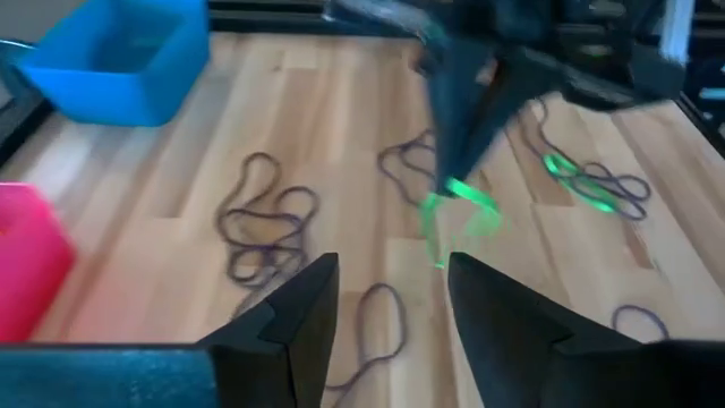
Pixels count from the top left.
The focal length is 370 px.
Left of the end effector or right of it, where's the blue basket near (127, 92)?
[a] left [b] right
[a]
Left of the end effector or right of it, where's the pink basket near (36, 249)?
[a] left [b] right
[a]
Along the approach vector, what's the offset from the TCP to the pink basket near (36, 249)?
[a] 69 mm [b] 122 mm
[b]
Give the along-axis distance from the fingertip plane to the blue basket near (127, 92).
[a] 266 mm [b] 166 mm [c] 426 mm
[a]
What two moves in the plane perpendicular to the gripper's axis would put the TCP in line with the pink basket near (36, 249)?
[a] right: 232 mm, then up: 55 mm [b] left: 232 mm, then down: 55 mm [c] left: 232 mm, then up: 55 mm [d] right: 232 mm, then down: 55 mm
[b]
